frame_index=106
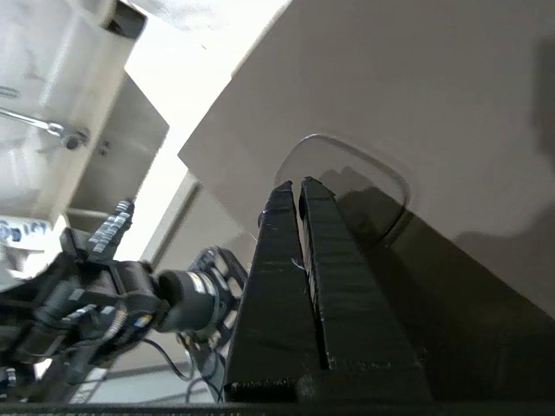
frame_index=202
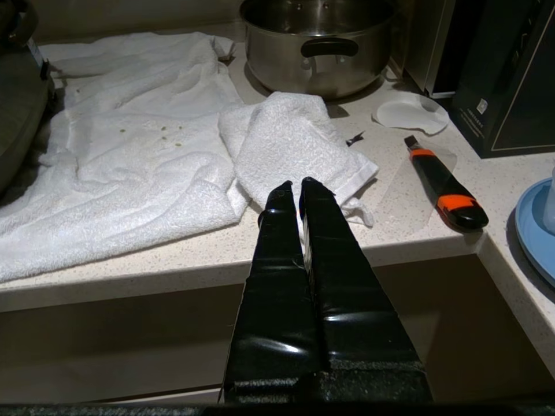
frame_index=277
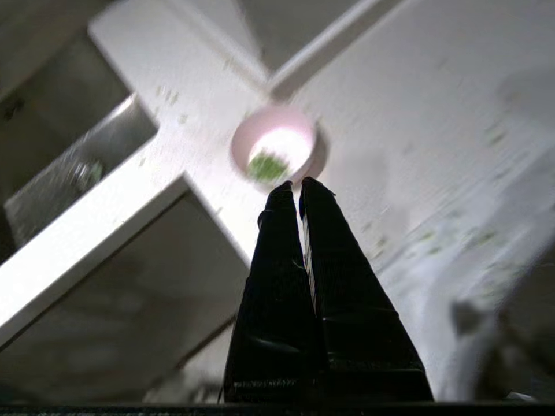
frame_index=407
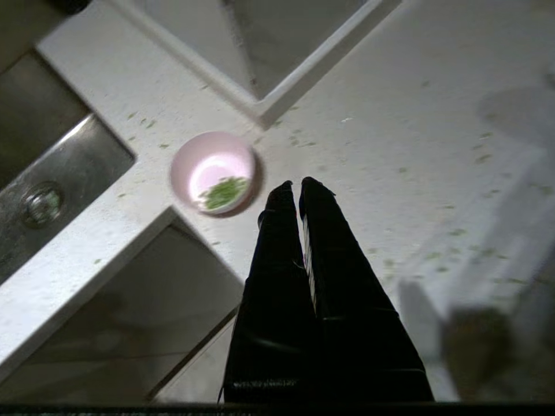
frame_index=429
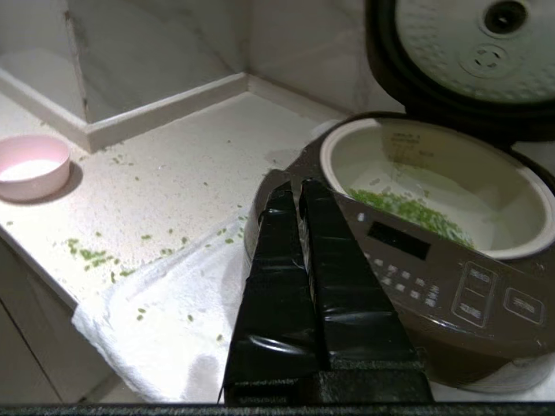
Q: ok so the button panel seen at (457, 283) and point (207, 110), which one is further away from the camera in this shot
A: point (207, 110)
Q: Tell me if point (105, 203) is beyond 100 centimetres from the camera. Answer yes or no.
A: no
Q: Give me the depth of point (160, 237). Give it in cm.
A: roughly 50.2 centimetres
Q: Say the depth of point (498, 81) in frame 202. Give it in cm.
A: roughly 46.3 centimetres
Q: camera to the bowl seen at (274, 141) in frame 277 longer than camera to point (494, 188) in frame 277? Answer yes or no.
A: yes
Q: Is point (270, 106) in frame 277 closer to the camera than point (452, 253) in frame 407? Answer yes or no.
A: no
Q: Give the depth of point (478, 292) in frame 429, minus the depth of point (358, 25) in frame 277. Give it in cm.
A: -31.6 centimetres
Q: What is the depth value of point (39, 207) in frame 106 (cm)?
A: roughly 126.3 centimetres
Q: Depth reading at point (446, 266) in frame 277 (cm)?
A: roughly 41.8 centimetres
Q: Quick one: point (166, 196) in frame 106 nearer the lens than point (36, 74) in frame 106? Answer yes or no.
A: yes
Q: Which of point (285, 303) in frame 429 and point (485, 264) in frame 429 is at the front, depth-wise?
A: point (285, 303) in frame 429
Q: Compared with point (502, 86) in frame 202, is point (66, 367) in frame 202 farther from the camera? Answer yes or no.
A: yes
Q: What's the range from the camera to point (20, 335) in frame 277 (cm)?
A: roughly 63.0 centimetres
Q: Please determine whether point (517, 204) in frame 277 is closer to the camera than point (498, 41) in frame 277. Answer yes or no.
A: yes
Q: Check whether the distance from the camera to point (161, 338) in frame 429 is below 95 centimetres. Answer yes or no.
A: yes
